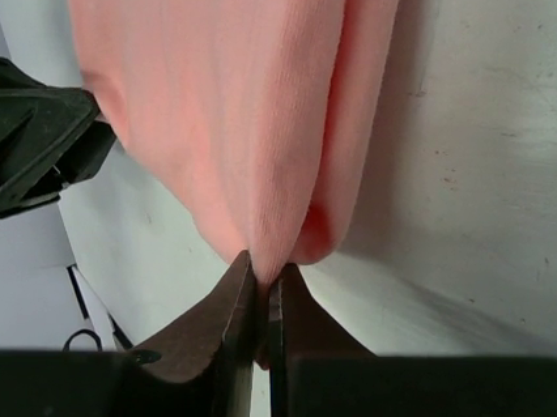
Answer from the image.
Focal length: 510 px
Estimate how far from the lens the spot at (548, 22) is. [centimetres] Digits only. 9.0
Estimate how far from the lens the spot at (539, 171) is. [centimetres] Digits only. 10.0
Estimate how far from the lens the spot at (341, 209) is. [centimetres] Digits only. 13.6
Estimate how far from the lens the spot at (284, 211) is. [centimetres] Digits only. 12.5
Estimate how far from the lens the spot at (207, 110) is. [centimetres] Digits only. 18.2
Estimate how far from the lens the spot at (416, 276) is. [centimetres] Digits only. 14.1
